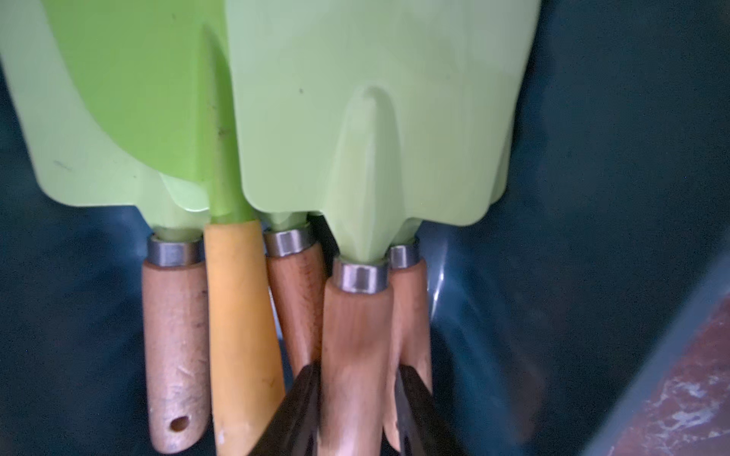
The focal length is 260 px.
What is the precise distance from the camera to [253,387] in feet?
0.272

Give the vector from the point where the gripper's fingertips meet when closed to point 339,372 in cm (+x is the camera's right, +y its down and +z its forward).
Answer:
(-0.6, -0.9, -1.5)

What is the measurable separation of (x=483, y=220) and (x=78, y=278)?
0.146 meters

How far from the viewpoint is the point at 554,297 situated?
0.063 m

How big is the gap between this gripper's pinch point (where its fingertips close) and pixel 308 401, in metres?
0.024

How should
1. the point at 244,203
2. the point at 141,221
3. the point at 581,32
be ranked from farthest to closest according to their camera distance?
the point at 141,221
the point at 244,203
the point at 581,32

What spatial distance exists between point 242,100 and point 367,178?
36 millimetres

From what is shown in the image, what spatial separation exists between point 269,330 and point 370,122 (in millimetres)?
69

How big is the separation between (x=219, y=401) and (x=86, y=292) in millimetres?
64

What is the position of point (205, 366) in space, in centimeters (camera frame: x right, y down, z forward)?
(-6.1, 5.2, 10.4)

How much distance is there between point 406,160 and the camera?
71mm

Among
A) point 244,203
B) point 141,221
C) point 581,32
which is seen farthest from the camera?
point 141,221

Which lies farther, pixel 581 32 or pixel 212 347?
pixel 212 347

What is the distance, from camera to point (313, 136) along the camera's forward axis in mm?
69

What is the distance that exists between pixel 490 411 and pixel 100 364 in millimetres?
146

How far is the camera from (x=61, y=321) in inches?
3.42

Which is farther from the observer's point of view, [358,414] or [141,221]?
[141,221]

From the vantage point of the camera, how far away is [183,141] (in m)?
0.078

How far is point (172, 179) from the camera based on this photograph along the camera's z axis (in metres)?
0.086

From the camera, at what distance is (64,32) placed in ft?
0.221

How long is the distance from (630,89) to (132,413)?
185 millimetres

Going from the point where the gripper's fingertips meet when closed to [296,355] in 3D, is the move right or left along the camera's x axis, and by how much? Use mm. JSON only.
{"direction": "left", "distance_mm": 22}

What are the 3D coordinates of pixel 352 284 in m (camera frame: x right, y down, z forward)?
(-0.001, 0.015, 0.075)

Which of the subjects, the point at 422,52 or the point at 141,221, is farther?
the point at 141,221

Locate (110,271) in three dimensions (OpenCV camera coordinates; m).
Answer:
(-0.097, 0.015, 0.101)

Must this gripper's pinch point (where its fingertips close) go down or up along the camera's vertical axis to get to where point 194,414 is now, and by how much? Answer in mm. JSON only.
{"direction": "down", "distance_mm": 21}

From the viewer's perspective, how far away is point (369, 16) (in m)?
0.060
